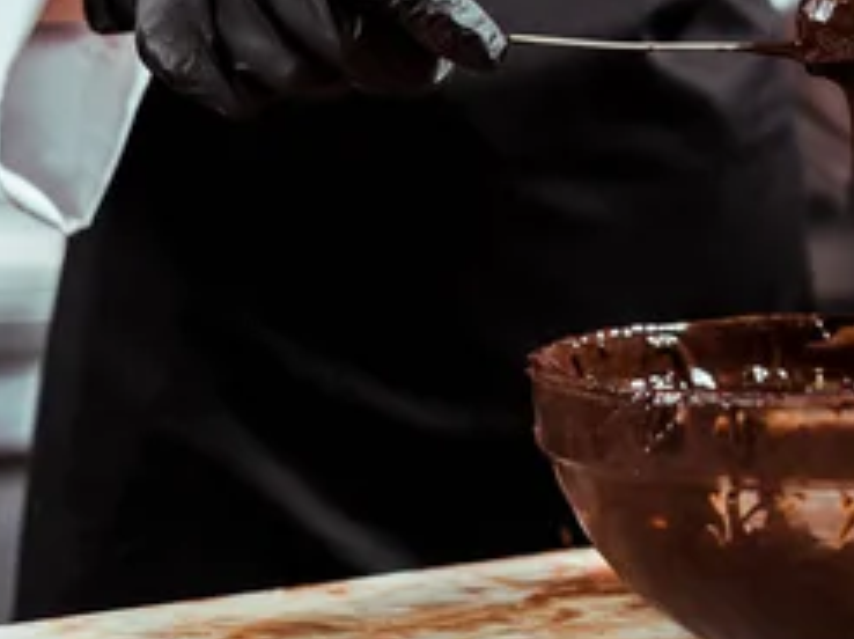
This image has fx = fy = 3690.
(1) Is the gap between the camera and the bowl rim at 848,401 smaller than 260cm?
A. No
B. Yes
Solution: B
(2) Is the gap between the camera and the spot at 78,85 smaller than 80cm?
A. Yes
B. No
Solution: B
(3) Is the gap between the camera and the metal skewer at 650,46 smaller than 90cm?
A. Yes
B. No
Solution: B
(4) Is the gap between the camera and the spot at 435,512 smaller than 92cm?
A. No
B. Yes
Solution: A
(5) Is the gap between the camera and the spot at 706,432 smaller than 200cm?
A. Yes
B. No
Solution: A
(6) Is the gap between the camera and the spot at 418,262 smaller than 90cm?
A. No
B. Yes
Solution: A
